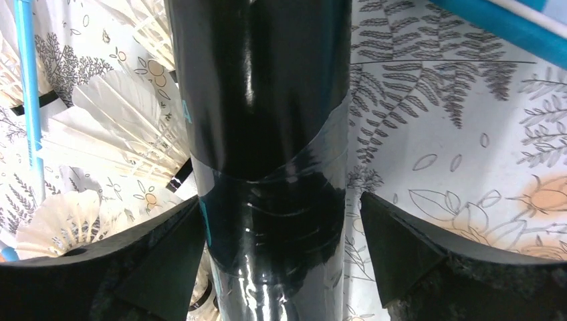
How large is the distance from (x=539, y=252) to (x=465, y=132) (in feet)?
0.233

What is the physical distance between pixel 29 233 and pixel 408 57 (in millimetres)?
256

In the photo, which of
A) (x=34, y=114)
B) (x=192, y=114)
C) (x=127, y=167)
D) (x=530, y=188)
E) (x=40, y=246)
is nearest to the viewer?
(x=192, y=114)

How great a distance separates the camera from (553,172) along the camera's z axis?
0.123 m

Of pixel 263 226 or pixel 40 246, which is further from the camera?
pixel 40 246

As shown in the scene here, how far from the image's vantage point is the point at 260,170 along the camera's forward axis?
9.2cm

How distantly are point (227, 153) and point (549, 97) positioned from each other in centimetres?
12.8

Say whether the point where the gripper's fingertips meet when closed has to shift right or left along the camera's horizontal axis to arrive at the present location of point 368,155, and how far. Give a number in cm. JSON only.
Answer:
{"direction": "right", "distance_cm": 4.3}

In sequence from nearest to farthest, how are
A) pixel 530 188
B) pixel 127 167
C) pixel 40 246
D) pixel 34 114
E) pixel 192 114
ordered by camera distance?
1. pixel 192 114
2. pixel 530 188
3. pixel 127 167
4. pixel 34 114
5. pixel 40 246

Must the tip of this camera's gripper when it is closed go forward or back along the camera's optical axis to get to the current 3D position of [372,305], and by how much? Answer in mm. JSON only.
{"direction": "forward", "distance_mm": 33}

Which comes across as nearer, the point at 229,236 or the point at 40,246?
the point at 229,236

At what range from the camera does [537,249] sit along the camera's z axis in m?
0.137

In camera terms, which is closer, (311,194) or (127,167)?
(311,194)

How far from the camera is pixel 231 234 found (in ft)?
0.344

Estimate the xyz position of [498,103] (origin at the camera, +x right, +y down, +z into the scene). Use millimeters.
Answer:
(89, -25, 121)

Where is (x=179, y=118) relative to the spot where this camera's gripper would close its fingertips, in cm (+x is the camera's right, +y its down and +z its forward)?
(-6.3, -4.5, 2.4)

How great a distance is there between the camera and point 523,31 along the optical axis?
0.100 metres

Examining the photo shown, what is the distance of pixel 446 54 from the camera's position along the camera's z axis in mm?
120

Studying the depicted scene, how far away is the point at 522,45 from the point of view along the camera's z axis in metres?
0.105

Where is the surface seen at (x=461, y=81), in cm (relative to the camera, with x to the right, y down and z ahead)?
(7.5, -3.5, 12.2)

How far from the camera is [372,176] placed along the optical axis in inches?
5.93

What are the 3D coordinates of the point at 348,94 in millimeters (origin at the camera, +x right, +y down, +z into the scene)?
(22, -25, 102)

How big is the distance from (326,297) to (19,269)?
10.8cm

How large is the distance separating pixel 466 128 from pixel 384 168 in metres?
0.040

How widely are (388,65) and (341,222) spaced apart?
7.3 centimetres

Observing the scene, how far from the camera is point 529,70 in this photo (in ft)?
0.371

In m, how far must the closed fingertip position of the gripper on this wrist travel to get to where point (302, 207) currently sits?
0.050
